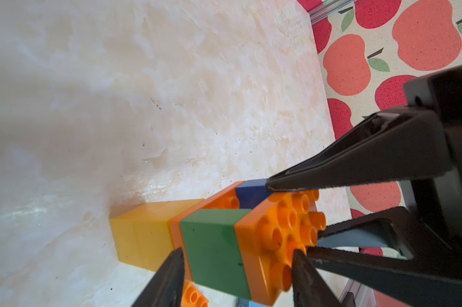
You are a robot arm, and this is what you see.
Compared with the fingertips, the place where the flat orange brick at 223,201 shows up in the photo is higher.
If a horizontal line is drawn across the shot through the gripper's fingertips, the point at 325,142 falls above it.
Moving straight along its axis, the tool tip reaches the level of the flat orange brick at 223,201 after 49 mm.
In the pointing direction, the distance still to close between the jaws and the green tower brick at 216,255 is 9 mm.
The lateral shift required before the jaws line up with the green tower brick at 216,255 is 10 mm to the left.
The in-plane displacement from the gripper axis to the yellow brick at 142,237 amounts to 62 mm to the left and 36 mm down.
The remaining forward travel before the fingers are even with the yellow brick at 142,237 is 39 mm.
